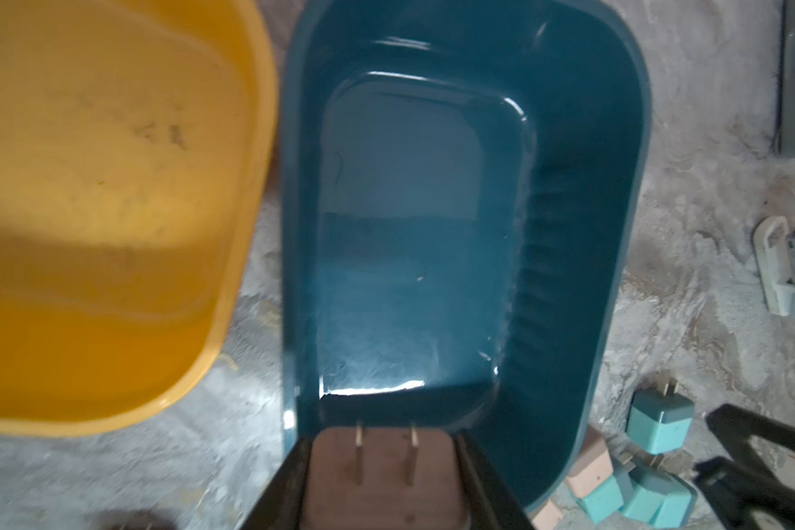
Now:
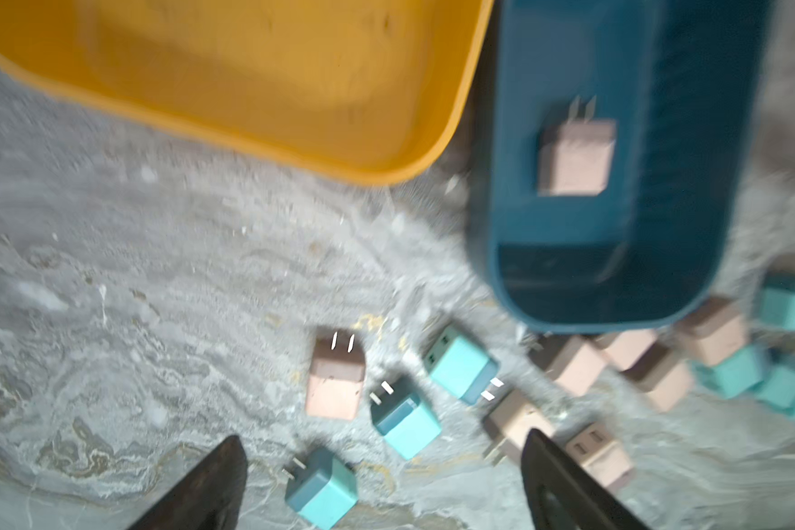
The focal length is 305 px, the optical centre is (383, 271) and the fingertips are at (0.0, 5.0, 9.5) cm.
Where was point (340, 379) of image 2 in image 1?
out of view
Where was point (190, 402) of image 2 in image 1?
out of view
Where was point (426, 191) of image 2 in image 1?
[254, 340]
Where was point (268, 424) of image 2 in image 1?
out of view
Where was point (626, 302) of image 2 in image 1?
[496, 460]
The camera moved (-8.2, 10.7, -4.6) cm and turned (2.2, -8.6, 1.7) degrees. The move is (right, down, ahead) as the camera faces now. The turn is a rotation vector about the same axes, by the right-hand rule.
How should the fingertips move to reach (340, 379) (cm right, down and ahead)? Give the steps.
Same point in image 1: out of view, so can't triangulate
Estimated depth ≈ 23.1 cm
Right of the camera ≈ -3.3 cm
Down from the camera ≈ 7.7 cm
Offset = (right, down, depth) - fingertips = (-3.3, 7.7, 23.1) - (0.0, 5.0, 9.5) = (-3.3, 2.7, 13.6) cm
If I closed now, would that point be between the fingertips? no
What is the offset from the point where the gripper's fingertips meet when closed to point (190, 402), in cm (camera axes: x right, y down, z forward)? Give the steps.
Same point in image 1: out of view, so can't triangulate
Estimated depth ≈ 24.4 cm
Right of the camera ≈ -15.5 cm
Down from the camera ≈ 9.8 cm
Offset = (right, down, depth) - fingertips = (-15.5, 9.8, 24.4) - (0.0, 5.0, 9.5) = (-15.5, 4.8, 14.9) cm
If I closed now, would that point be between the fingertips? no
